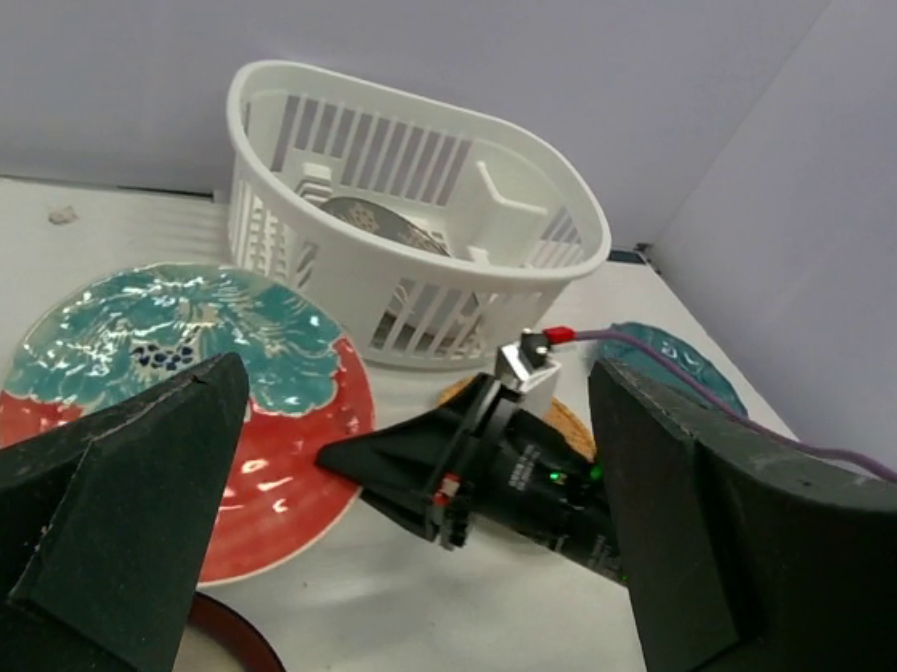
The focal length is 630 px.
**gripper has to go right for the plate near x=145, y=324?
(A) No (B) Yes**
A

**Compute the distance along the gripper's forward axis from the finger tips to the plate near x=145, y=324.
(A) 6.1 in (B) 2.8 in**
A

